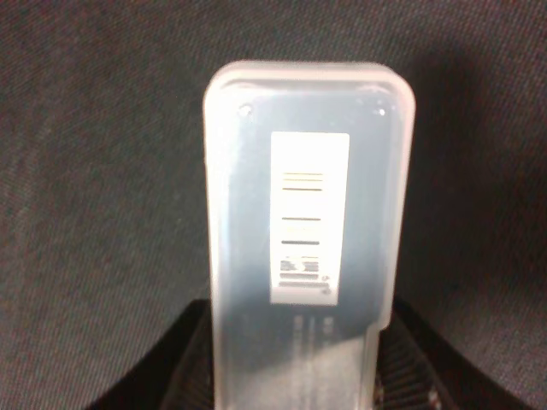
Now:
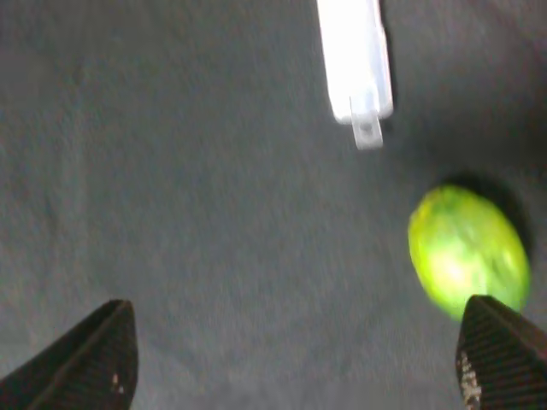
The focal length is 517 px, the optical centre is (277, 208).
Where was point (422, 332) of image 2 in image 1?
out of view
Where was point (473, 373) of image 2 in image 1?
on the gripper
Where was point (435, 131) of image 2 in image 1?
out of view
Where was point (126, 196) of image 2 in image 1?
[70, 326]
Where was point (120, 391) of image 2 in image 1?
on the gripper
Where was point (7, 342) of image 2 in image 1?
out of view
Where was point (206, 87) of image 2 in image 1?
hidden
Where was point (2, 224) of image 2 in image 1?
out of view
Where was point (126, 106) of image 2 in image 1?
[98, 202]
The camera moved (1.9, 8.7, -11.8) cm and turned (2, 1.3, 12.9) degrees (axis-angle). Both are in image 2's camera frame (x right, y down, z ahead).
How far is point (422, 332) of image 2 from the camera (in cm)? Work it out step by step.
Match in image 1: out of view, so can't triangulate
Depth by eye: about 35.2 cm
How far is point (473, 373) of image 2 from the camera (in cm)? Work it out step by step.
Match in image 1: it moves with the camera, so can't triangulate
Depth by eye: about 11.5 cm
